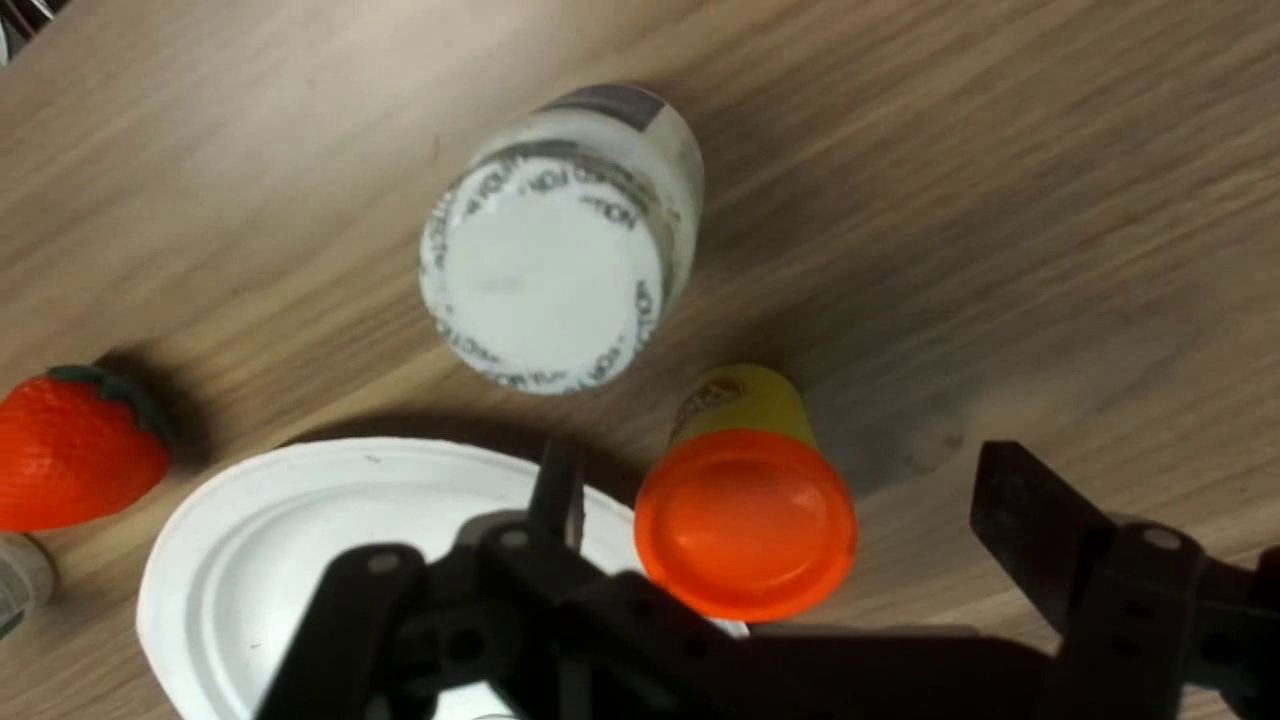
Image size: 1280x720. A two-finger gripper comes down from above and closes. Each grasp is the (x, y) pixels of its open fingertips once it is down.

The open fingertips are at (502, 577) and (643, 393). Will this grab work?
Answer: No

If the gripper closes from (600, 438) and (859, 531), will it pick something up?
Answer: Yes

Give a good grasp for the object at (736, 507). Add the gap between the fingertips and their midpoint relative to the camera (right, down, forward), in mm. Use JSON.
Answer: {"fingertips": [[607, 461], [886, 457]], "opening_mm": 73, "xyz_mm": [26, 25, 193]}

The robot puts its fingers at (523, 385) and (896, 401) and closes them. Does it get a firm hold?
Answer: No

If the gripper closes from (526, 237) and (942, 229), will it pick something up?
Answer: No

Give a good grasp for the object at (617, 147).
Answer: [[435, 119], [717, 316]]

